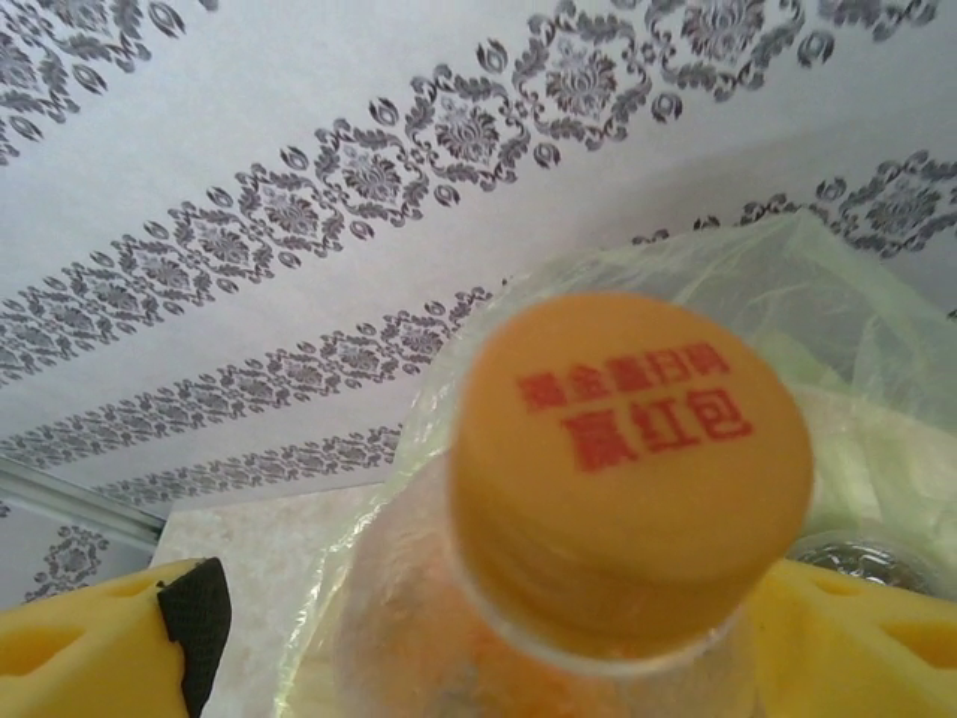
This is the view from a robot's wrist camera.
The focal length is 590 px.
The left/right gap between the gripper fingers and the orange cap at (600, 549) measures 0.015 meters to the right.
